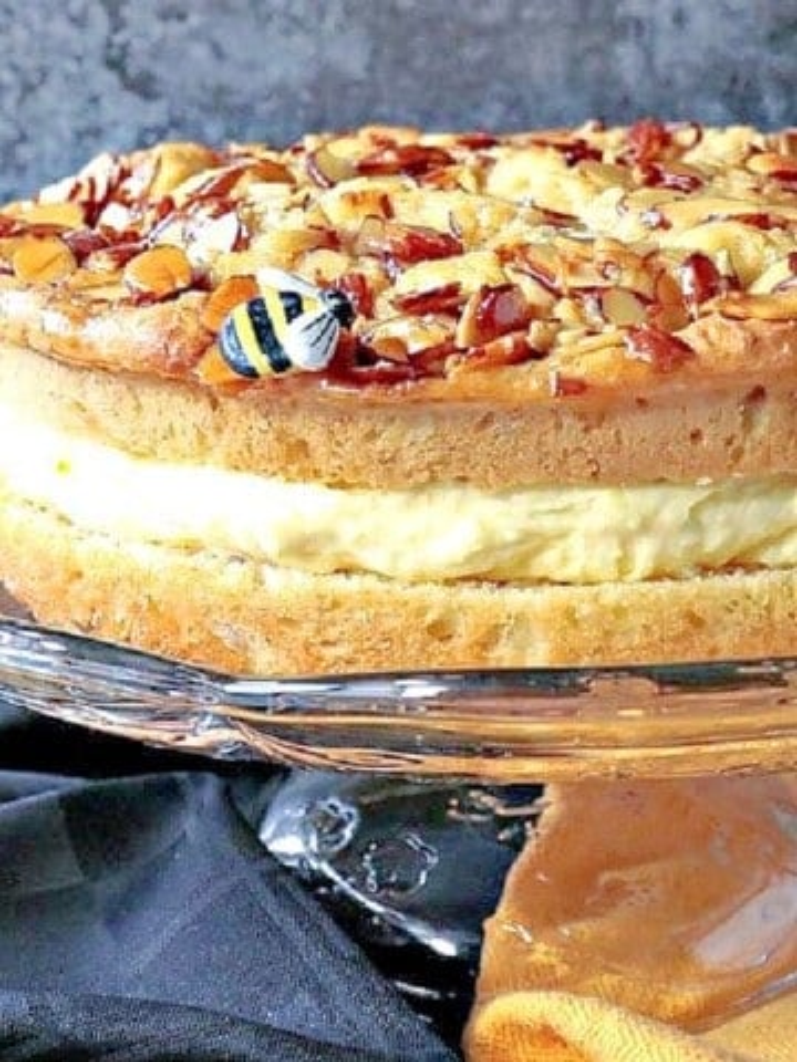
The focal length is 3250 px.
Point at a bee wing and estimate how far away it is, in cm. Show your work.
Position in the image: (313, 339)
Edges: (299, 368), (328, 310)
Apparent size = √((328 - 299)² + (368 - 310)²) = 65 px
Actual size ≈ 1.3 cm
Depth = focal length · actual size / apparent size = 3250 · 1.3 / 65 = 65.0 cm
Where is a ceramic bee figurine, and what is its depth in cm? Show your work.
Position in the image: (284, 326)
Edges: (220, 352), (348, 302)
Apparent size = √((348 - 220)² + (352 - 302)²) = 137 px
Actual size ≈ 2.8 cm
Depth = focal length · actual size / apparent size = 3250 · 2.8 / 137 = 66.4 cm
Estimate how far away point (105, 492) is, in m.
0.713
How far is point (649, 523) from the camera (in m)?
0.675
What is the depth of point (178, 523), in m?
0.701
